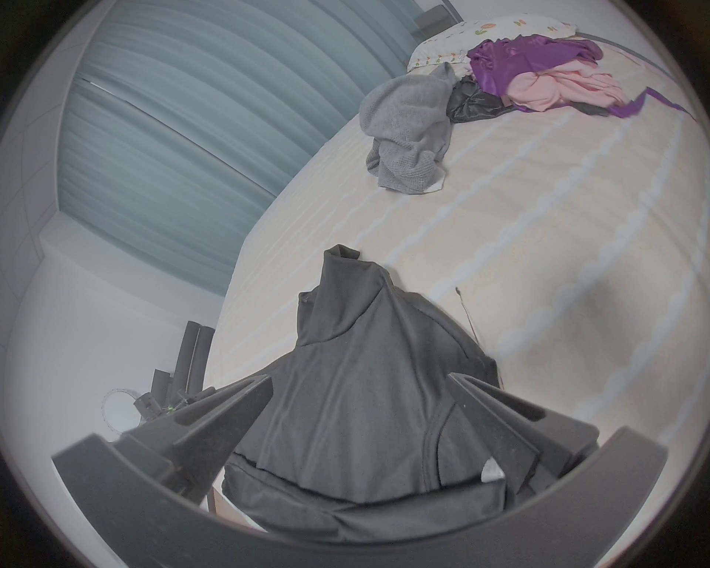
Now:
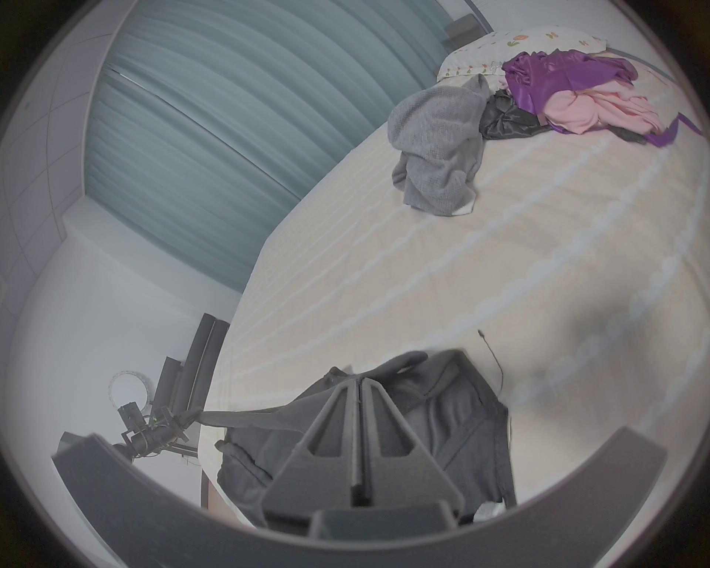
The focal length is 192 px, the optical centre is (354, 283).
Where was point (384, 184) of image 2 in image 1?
[359, 171]
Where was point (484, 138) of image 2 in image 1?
[451, 121]
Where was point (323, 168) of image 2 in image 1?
[297, 163]
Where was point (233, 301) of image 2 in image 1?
[216, 306]
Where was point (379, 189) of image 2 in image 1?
[355, 177]
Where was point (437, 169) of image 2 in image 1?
[407, 150]
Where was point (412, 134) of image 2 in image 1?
[383, 120]
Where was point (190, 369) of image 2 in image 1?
[181, 379]
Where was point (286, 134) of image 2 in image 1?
[259, 131]
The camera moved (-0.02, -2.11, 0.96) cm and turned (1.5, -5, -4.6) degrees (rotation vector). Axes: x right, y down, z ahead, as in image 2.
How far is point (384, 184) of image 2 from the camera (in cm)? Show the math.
In image 1: (359, 171)
Lens distortion: too large to triangulate
Estimated depth ≈ 40.4 cm
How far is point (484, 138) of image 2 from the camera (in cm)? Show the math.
In image 1: (451, 121)
Lens distortion: too large to triangulate
Estimated depth ≈ 23.9 cm
